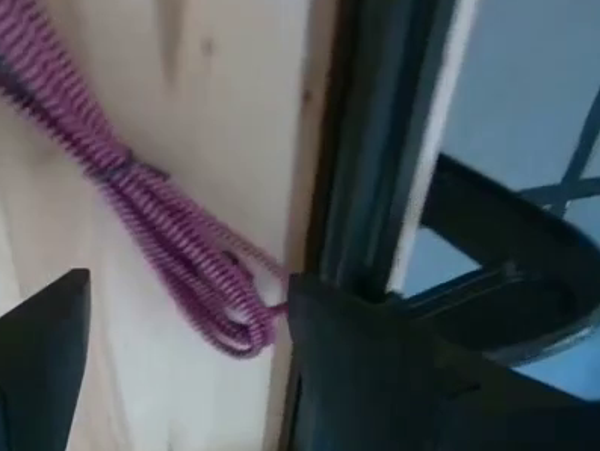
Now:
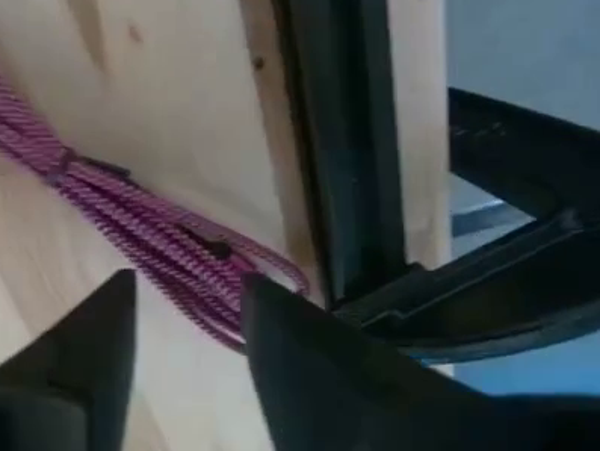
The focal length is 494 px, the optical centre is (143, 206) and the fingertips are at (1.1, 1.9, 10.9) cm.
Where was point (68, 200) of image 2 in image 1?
[107, 196]
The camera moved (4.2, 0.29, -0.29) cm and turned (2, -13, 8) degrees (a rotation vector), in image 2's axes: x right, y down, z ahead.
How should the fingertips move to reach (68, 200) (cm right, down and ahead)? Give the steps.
Same point in image 1: (107, 196)
Lens distortion: small
Corrected for the turn = (107, 196) rotated by (-2, 13, -8) degrees = (220, 211)
Shift in x = 220 - 68 = 152 px
Pixels from centre = 220 - 143 = 77 px
Depth = (focal length * move right - pixels from centre * move ahead) / shift = (494 * 4.2 - 77 * (-0.29)) / 152 = (2074.8 - (-22.33)) / 152 = 2097.13 / 152 = 13.8 cm
Right of the camera = (x - centre x) * depth / focal length = (68 - 143) * 13.8 / 494 = -2.1 cm
Down from the camera = (y - centre y) * depth / focal length = (200 - 206) * 13.8 / 494 = -0.2 cm
Offset = (right, down, depth) - fingertips = (-2.1, -0.2, 13.8) - (1.1, 1.9, 10.9) = (-3.2, -2.1, 2.9) cm
Between the fingers? no
